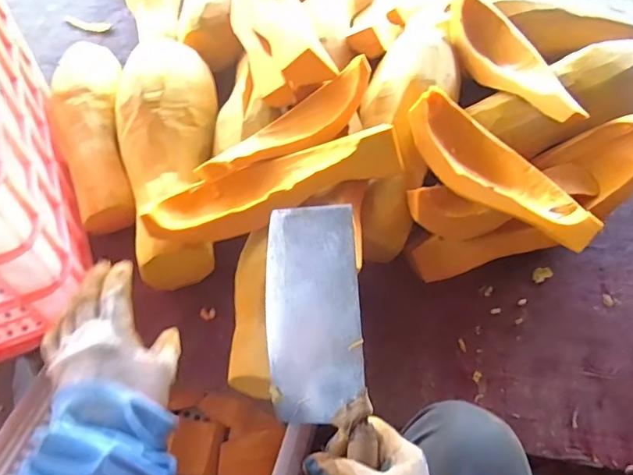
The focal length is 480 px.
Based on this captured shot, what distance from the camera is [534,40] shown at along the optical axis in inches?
28.85

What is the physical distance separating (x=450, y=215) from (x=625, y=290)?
0.874ft

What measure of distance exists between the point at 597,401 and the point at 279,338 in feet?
1.288

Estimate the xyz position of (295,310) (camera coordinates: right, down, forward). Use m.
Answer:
(-0.019, 0.065, 0.434)

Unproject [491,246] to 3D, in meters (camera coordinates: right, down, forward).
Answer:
(0.225, 0.011, 0.623)

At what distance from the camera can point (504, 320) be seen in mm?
622

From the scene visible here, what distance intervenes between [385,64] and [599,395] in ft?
1.666

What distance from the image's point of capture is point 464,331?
2.018ft

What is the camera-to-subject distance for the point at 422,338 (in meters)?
0.608

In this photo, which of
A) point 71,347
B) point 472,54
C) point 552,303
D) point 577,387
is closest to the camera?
point 71,347

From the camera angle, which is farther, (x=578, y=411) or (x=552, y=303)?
(x=552, y=303)

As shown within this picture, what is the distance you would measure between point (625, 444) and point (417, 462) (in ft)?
0.998

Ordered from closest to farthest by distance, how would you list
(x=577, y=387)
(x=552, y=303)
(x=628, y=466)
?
(x=628, y=466)
(x=577, y=387)
(x=552, y=303)

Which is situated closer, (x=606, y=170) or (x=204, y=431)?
(x=606, y=170)

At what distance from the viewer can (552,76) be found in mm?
684

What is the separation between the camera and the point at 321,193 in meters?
0.612

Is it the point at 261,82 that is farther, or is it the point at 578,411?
the point at 261,82

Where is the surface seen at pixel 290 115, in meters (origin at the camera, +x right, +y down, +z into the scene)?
(-0.035, -0.165, 0.653)

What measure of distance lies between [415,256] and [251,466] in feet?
1.520

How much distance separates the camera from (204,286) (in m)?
0.649

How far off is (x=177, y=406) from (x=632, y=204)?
0.827 m

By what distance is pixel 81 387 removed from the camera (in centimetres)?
37.6

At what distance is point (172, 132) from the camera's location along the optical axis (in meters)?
0.663
